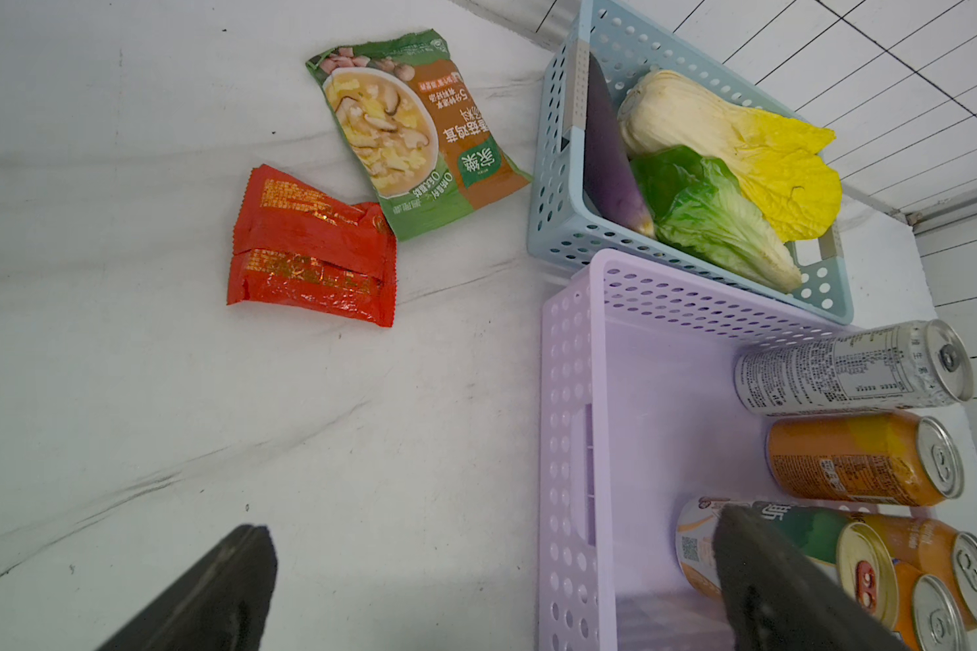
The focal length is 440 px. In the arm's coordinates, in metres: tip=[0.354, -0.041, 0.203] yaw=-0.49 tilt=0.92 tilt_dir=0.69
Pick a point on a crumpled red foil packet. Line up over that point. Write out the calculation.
Crumpled red foil packet: pixel (307, 247)
Spot straight below the gripper: (320, 492)
Gap right in the image ~ -0.025 m
Gap up in the image ~ 0.126 m
Image right, in the arm's axes = (cos(yaw), sin(yaw)) = (cos(-0.49), sin(-0.49)) = (0.882, -0.471)
Image up, in the arm's axes = (-sin(yaw), cos(yaw)) = (0.471, 0.882)
Move = gap right * image right + gap up * image up = -0.025 * (0.882, -0.471) + 0.126 * (0.471, 0.882) = (0.037, 0.123) m
Goal = tip + move = (0.354, -0.041) + (0.037, 0.123) = (0.391, 0.082) m
Length of the move = sqrt(0.037**2 + 0.123**2) = 0.128 m
Lined up before the move (within 0.02 m)? 0.128 >= 0.02, so no
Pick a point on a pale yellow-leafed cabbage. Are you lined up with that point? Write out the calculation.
Pale yellow-leafed cabbage: pixel (724, 137)
Spot straight below the gripper: (320, 492)
Gap right in the image ~ 0.298 m
Gap up in the image ~ 0.261 m
Image right, in the arm's axes = (cos(yaw), sin(yaw)) = (cos(-0.49), sin(-0.49)) = (0.882, -0.471)
Image up, in the arm's axes = (-sin(yaw), cos(yaw)) = (0.471, 0.882)
Move = gap right * image right + gap up * image up = 0.298 * (0.882, -0.471) + 0.261 * (0.471, 0.882) = (0.386, 0.090) m
Goal = tip + move = (0.354, -0.041) + (0.386, 0.090) = (0.740, 0.049) m
Length of the move = sqrt(0.386**2 + 0.090**2) = 0.396 m
Lined up (within 0.02 m)? 0.396 >= 0.02, so no
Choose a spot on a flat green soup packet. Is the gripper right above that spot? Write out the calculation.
Flat green soup packet: pixel (409, 130)
Spot straight below the gripper: (320, 492)
Gap right in the image ~ 0.039 m
Gap up in the image ~ 0.235 m
Image right, in the arm's axes = (cos(yaw), sin(yaw)) = (cos(-0.49), sin(-0.49)) = (0.882, -0.471)
Image up, in the arm's axes = (-sin(yaw), cos(yaw)) = (0.471, 0.882)
Move = gap right * image right + gap up * image up = 0.039 * (0.882, -0.471) + 0.235 * (0.471, 0.882) = (0.145, 0.189) m
Goal = tip + move = (0.354, -0.041) + (0.145, 0.189) = (0.499, 0.148) m
Length of the move = sqrt(0.145**2 + 0.189**2) = 0.238 m
Lined up (within 0.02 m)? 0.238 >= 0.02, so no
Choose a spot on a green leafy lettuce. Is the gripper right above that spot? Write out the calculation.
Green leafy lettuce: pixel (704, 212)
Spot straight below the gripper: (320, 492)
Gap right in the image ~ 0.244 m
Gap up in the image ~ 0.176 m
Image right, in the arm's axes = (cos(yaw), sin(yaw)) = (cos(-0.49), sin(-0.49)) = (0.882, -0.471)
Image up, in the arm's axes = (-sin(yaw), cos(yaw)) = (0.471, 0.882)
Move = gap right * image right + gap up * image up = 0.244 * (0.882, -0.471) + 0.176 * (0.471, 0.882) = (0.298, 0.040) m
Goal = tip + move = (0.354, -0.041) + (0.298, 0.040) = (0.652, -0.001) m
Length of the move = sqrt(0.298**2 + 0.040**2) = 0.301 m
Lined up (within 0.02 m)? 0.301 >= 0.02, so no
